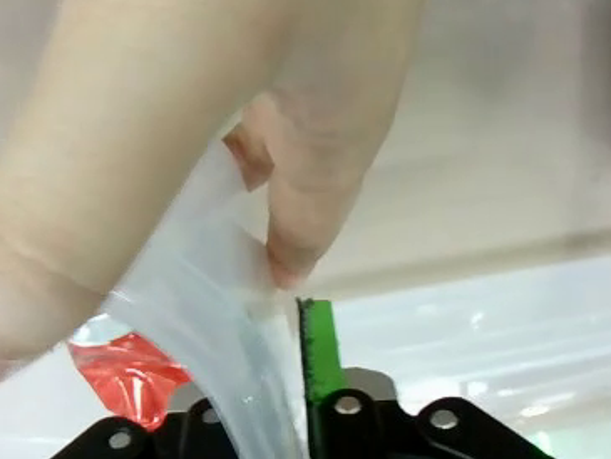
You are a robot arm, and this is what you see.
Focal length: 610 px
- range to point (561, 149) (centimeters): 35.9
- depth of point (585, 185) (centimeters): 37.4
- estimated depth of point (476, 208) (centimeters): 38.6
- camera depth of point (427, 273) (centimeters): 41.9
